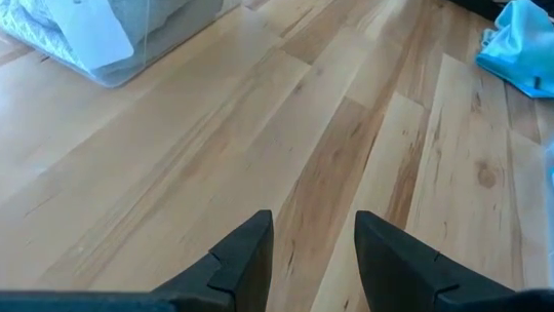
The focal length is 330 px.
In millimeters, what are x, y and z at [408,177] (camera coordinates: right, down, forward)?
(112, 18, 277)

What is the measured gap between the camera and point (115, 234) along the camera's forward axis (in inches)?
7.42

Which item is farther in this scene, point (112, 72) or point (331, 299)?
point (112, 72)

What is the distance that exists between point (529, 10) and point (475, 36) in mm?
81

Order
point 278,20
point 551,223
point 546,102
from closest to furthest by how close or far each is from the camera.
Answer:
point 551,223, point 278,20, point 546,102

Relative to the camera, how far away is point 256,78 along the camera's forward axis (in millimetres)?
304

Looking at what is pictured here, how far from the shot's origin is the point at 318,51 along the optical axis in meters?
0.359

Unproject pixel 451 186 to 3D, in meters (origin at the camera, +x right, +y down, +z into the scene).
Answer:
(0.153, 0.026, 0.283)

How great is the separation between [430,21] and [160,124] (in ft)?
1.461

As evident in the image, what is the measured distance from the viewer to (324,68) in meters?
0.343

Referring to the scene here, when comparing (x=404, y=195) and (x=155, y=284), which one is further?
(x=404, y=195)

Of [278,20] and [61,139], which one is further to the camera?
[278,20]

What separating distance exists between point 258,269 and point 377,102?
0.950 ft

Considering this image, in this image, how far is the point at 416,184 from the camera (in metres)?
0.273

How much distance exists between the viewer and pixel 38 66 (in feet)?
0.821

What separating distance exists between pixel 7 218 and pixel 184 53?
18.2 centimetres

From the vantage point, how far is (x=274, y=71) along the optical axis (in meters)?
0.317

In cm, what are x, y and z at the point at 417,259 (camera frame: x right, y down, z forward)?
(3.0, 2.2, 6.9)

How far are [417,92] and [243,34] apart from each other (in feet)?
0.642

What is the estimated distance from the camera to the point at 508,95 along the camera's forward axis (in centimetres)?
41.4

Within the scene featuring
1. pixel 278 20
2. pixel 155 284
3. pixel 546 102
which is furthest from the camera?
pixel 546 102

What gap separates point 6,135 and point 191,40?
0.166 meters

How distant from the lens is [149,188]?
211 millimetres
